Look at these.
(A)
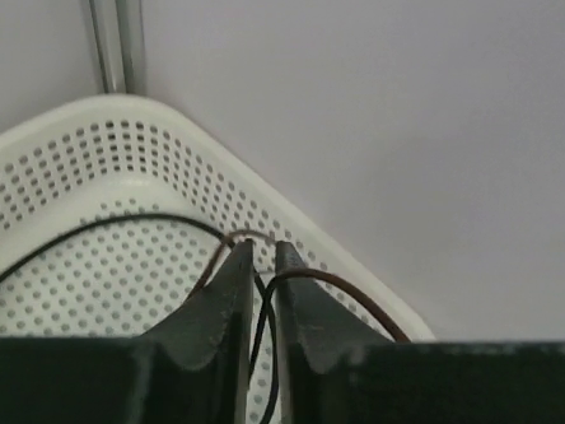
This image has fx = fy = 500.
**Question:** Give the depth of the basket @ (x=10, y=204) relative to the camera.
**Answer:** Approximately 37.3cm.

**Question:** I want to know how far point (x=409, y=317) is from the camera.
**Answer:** Approximately 32.6cm.

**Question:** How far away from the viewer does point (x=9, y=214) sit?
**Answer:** Approximately 37.7cm.

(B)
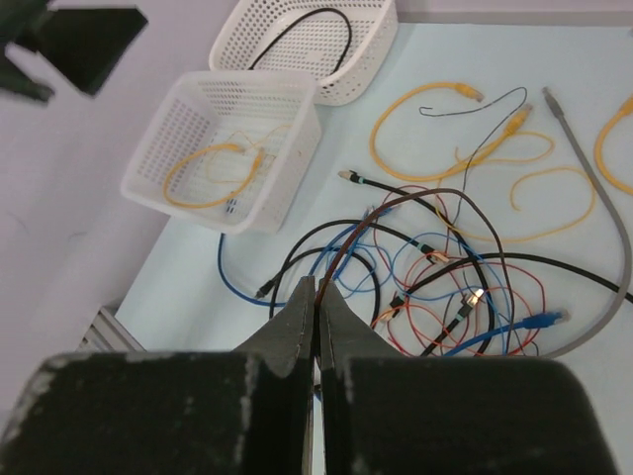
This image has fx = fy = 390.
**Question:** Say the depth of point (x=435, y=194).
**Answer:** Approximately 51.1cm.

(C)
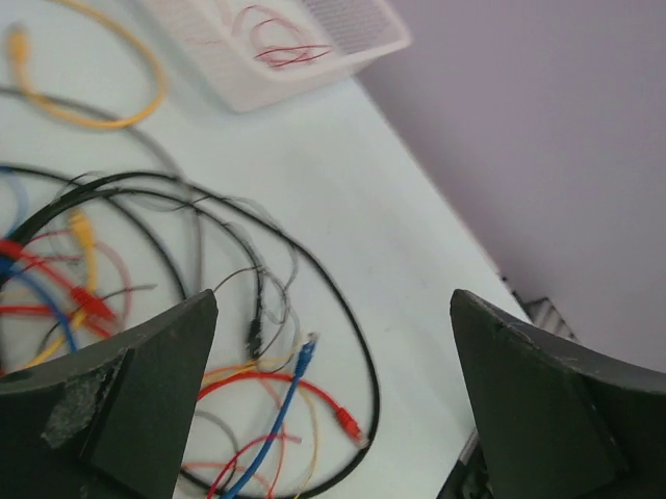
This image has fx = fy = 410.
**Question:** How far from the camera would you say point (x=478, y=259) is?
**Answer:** Approximately 65.4cm.

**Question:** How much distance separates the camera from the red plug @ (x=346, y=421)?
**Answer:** Approximately 39.3cm.

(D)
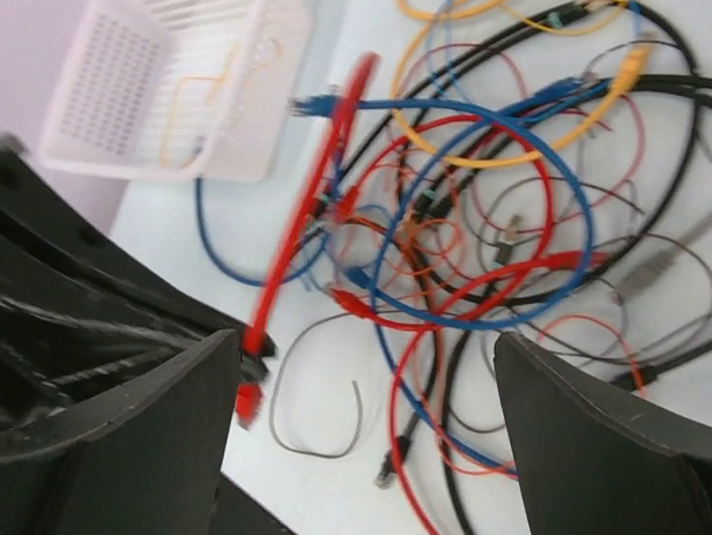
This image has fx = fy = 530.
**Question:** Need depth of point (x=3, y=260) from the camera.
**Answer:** Approximately 17.5cm.

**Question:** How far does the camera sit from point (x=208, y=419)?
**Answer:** Approximately 11.9cm.

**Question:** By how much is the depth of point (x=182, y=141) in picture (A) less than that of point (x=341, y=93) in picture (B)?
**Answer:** 22.0cm.

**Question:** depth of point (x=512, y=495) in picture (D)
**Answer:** Approximately 35.1cm.

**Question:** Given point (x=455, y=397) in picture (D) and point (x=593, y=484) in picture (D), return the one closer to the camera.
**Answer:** Point (x=593, y=484) in picture (D).

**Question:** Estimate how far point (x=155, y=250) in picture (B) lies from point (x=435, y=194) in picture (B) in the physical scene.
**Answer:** Approximately 54.1cm.

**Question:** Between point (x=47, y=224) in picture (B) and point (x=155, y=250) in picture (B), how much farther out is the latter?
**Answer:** Approximately 10.2cm.

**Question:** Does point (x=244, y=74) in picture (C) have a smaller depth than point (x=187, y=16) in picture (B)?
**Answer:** Yes.

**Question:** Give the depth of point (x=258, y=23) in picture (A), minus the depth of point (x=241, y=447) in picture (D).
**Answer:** -23.6cm.

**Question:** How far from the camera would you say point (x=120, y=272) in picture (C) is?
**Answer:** Approximately 34.6cm.

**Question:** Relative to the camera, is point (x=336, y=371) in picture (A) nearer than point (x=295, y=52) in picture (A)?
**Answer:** Yes.

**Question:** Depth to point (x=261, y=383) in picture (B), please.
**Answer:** Approximately 3.8cm.

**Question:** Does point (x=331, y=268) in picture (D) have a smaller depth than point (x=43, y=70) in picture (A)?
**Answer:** No.

